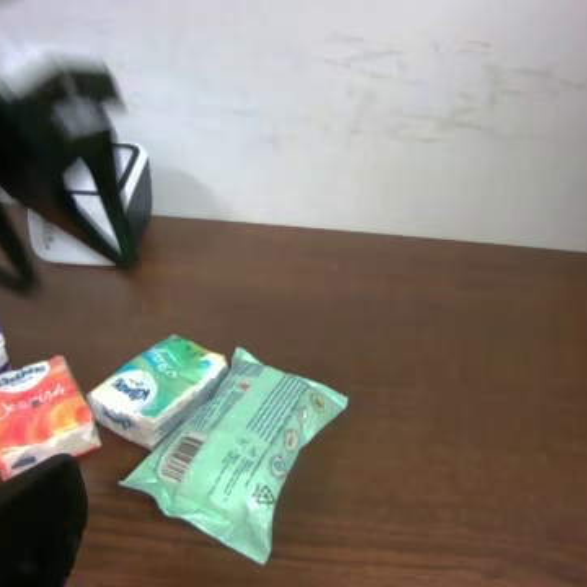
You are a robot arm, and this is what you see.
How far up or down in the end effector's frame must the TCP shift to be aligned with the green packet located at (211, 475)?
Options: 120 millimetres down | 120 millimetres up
120 millimetres down
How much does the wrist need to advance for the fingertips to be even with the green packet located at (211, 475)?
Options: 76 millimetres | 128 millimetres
128 millimetres
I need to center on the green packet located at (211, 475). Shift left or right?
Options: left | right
left
